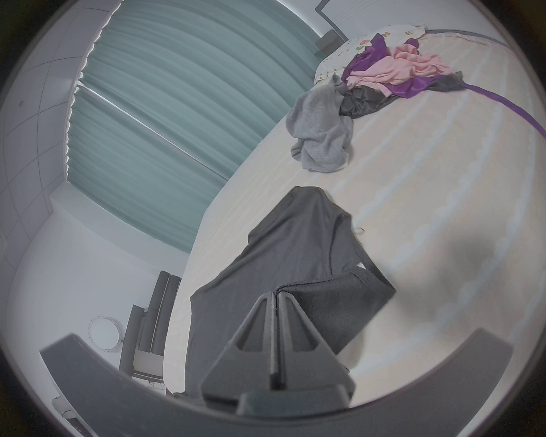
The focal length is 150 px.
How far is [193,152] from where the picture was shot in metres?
1.34

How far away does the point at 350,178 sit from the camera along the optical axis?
23.5cm

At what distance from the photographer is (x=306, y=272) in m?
0.20

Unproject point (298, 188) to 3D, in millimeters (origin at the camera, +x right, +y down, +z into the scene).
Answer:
(51, -60, 297)

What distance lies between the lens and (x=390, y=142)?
195 mm

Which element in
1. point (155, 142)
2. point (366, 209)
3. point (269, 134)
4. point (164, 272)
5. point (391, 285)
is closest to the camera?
point (391, 285)

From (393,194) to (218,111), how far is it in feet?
4.92

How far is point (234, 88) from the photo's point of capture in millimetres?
1015

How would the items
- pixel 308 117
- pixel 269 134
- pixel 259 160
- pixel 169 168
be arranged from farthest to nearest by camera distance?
pixel 169 168 → pixel 269 134 → pixel 259 160 → pixel 308 117

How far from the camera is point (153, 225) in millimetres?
1864

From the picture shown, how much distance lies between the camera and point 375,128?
23.6 centimetres

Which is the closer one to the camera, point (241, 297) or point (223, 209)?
point (241, 297)

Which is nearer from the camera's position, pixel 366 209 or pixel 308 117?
pixel 366 209

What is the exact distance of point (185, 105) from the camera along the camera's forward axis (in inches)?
40.28

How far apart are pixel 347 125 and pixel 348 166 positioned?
0.13 meters

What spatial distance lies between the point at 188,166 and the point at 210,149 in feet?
1.08

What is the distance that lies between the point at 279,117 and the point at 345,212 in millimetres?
1387

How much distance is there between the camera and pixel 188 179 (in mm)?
1533

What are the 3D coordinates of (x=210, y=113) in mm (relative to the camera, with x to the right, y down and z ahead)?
(-582, -965, 1123)

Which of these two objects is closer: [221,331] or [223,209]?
[221,331]

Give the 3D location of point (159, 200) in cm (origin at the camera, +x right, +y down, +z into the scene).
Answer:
(-149.5, -23.4, 164.3)

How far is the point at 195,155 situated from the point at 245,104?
71.1 centimetres

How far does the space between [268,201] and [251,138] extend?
1169mm
